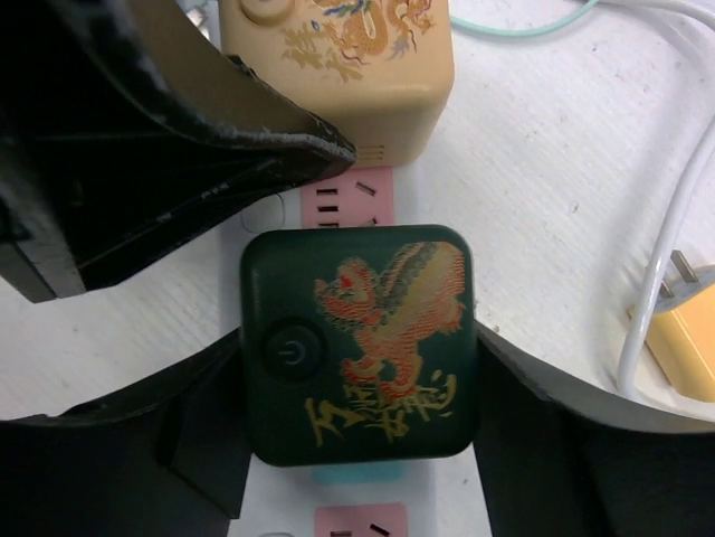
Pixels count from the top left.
farther from viewpoint the point at column 105, row 333 vs the point at column 415, row 145: the point at column 105, row 333
the point at column 601, row 82 range from camera: 201 mm
the point at column 664, row 420 depth estimate: 63 mm
the point at column 125, row 309 camera range: 188 mm
viewer distance to the point at column 517, row 314: 196 mm
